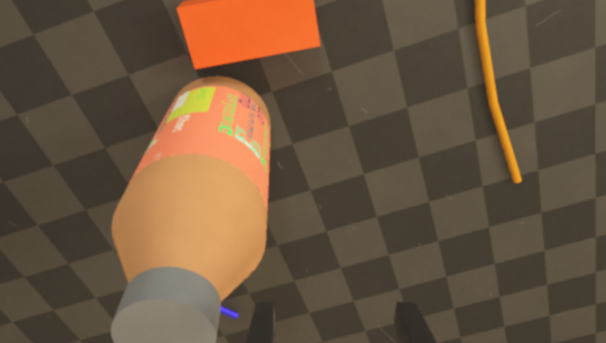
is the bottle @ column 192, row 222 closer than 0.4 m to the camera yes
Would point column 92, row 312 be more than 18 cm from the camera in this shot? yes
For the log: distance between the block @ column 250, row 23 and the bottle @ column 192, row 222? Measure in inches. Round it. roughly 4 in
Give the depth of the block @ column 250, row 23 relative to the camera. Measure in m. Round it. roughly 0.21 m
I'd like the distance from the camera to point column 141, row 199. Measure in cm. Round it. roughly 15 cm
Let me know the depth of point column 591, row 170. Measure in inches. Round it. roughly 11 in
